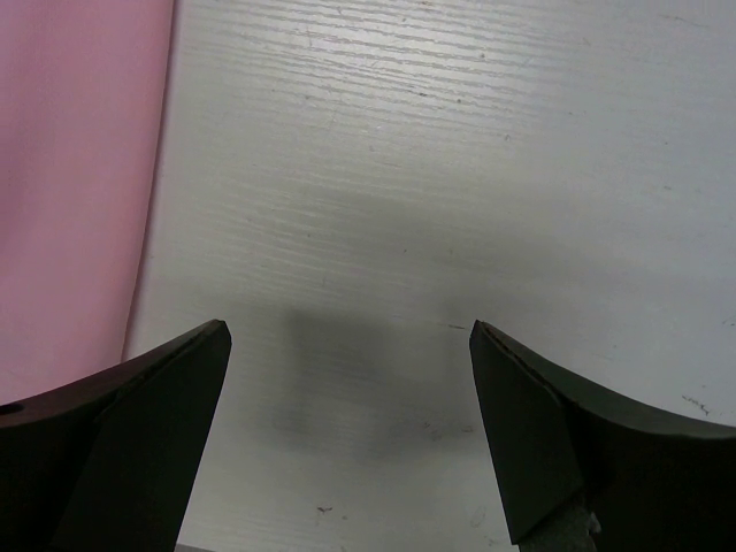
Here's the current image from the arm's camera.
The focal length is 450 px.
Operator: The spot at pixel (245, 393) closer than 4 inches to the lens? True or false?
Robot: false
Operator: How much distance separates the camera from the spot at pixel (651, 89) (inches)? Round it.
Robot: 7 inches
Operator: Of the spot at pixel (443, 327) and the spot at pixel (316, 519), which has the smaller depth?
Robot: the spot at pixel (443, 327)
